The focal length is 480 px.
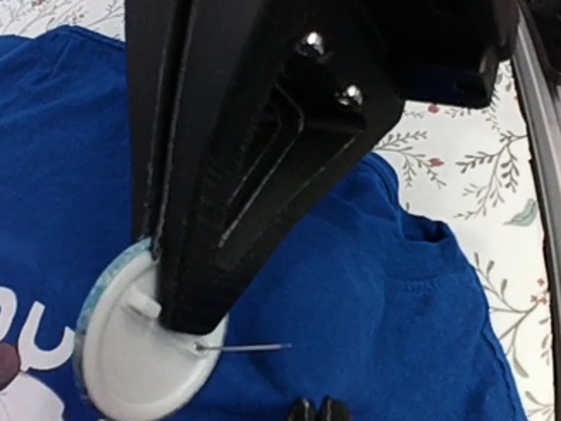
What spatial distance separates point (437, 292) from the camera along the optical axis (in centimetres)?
19.0

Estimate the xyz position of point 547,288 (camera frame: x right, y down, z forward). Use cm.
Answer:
(12.5, 3.9, 20.3)

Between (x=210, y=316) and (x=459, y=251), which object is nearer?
(x=210, y=316)

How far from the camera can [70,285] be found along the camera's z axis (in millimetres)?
200

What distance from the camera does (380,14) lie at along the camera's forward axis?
10.0 centimetres

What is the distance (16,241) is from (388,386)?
181 millimetres

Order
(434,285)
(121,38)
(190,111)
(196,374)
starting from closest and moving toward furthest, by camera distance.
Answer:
1. (190,111)
2. (196,374)
3. (434,285)
4. (121,38)

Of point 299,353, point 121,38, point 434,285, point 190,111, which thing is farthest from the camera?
point 121,38

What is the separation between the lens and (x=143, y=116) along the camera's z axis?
92 millimetres

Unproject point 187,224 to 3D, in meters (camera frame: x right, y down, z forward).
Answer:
(-0.017, 0.003, 0.088)

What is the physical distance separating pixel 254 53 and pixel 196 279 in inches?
1.75

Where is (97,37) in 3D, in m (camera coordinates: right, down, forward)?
(-0.125, -0.114, 0.296)

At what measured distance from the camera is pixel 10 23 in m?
0.328

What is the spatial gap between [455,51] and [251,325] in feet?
0.394

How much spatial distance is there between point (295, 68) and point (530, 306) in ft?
0.544

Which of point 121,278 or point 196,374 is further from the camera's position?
point 196,374

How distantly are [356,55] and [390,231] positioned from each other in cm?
11.8

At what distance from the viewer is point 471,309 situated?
0.185 metres

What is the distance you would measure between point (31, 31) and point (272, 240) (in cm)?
31.6

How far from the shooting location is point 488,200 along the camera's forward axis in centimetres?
23.3

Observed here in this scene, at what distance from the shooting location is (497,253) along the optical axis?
21.5cm

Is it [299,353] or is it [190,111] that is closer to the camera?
[190,111]

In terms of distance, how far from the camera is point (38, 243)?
21.3 cm
